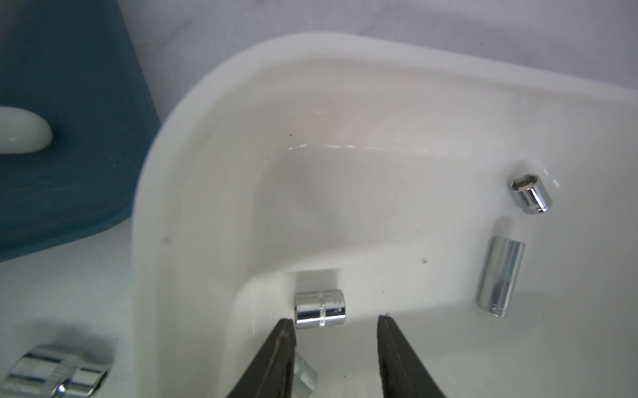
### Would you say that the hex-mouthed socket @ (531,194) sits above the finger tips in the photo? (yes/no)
Yes.

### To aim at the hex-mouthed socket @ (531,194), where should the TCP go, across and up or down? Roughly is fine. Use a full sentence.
Aligning the claw with the hex-mouthed socket @ (531,194) in the tool frame takes 13 centimeters to the right and 3 centimeters up.

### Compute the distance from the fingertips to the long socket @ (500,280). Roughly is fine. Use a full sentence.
From the fingertips, the distance to the long socket @ (500,280) comes to 12 centimeters.

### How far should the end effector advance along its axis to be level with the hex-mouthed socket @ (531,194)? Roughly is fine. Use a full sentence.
The forward offset of the hex-mouthed socket @ (531,194) from the gripper's fingertips along the gripper's pointing direction is 6 centimeters.

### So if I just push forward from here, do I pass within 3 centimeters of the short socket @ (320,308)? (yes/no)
yes

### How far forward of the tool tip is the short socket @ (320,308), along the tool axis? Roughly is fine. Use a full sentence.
The fingertips would come level with the short socket @ (320,308) after a forward move of 2 centimeters.

